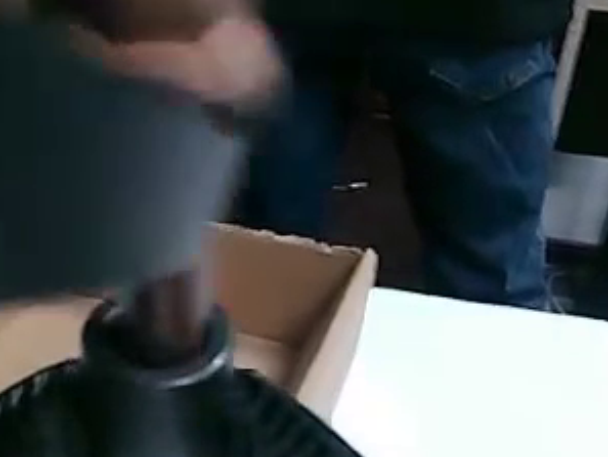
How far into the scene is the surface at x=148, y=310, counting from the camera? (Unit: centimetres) 11.3 centimetres, roughly.
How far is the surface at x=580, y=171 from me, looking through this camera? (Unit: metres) The camera is 2.178 metres from the surface at x=580, y=171.
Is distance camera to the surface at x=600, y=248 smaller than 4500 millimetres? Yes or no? yes
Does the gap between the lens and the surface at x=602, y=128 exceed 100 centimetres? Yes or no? yes
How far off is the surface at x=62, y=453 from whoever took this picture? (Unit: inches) 4.7 inches.
